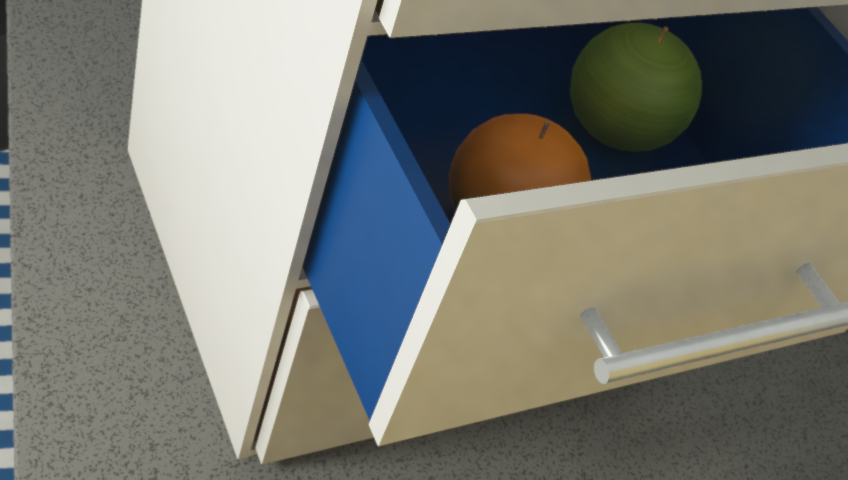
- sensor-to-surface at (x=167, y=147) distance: 756 millimeters.
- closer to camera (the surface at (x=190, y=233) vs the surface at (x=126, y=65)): The surface at (x=190, y=233).
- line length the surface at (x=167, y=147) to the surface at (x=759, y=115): 374 millimeters.
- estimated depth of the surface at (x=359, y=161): 513 millimeters.
